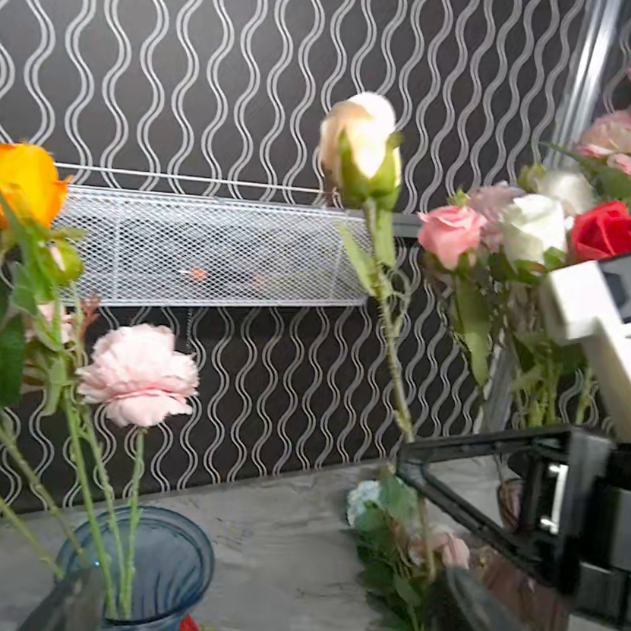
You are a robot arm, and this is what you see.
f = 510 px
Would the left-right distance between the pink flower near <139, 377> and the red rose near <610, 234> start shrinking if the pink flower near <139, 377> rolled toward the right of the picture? Yes.
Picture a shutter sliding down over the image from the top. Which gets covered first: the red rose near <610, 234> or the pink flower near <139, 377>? The red rose.
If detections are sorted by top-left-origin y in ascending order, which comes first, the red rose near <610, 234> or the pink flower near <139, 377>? The red rose.
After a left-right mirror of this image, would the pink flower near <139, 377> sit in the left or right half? Right.
